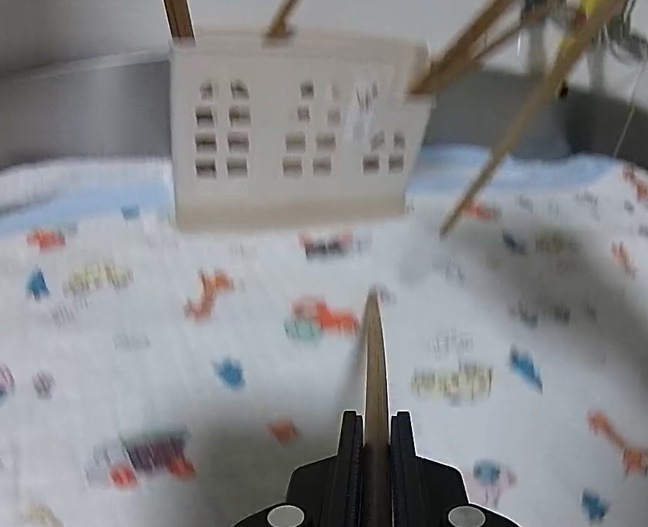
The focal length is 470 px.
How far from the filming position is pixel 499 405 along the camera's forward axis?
241 millimetres

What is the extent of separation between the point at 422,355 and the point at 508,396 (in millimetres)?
57

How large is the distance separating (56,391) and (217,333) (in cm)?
10.1

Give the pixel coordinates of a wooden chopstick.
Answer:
(374, 364)

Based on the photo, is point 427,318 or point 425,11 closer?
point 427,318

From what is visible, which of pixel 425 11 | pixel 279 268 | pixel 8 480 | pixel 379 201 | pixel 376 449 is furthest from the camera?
pixel 425 11

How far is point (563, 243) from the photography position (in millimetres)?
398

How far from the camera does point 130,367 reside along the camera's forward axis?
236 millimetres

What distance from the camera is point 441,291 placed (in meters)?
0.32

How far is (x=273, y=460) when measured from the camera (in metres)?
0.20

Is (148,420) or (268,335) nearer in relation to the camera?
(148,420)

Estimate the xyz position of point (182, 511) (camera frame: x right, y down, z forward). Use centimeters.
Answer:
(-6.5, 10.6, 17.6)

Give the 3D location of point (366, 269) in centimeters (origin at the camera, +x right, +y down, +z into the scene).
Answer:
(3.0, 0.4, 32.8)

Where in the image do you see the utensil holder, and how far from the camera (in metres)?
(290, 143), 0.317 metres

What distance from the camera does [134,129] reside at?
375mm

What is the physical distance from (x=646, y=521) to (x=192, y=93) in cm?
37.2

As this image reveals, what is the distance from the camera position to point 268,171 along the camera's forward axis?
327 millimetres

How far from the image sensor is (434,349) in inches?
10.68

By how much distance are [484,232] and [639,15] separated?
46.7cm
